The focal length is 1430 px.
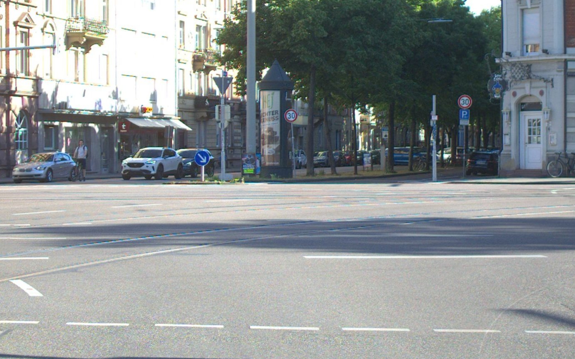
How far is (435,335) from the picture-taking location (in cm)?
1074

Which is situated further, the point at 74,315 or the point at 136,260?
the point at 136,260

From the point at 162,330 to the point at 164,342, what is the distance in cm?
69

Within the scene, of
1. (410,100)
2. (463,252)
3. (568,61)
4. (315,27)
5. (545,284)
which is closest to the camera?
(545,284)

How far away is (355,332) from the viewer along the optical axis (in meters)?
10.8

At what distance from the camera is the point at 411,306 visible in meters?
12.5

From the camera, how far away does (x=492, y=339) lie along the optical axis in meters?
10.7

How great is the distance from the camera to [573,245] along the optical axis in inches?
753

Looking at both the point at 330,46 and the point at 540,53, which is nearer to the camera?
the point at 540,53

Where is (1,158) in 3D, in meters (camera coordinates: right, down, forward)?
(-14.46, -1.04, 71.82)

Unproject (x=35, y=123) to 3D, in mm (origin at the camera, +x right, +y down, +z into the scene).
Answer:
(-13299, -2956, 75054)

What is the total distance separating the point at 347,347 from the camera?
1011 cm

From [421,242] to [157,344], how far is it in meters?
9.73

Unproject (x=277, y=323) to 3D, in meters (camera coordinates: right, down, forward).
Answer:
(-0.08, 1.12, 11.24)

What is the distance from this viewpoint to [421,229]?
21.9 meters

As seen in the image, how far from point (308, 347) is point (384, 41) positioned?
5946cm

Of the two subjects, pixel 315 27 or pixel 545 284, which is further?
pixel 315 27

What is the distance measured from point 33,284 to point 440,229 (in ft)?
31.0

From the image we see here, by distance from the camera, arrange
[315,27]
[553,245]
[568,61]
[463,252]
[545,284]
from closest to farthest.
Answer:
[545,284]
[463,252]
[553,245]
[568,61]
[315,27]

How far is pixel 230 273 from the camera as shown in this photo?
49.4ft

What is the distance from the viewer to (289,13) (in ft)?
219

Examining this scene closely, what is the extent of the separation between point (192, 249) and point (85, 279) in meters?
3.86

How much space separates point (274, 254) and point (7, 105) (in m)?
56.2
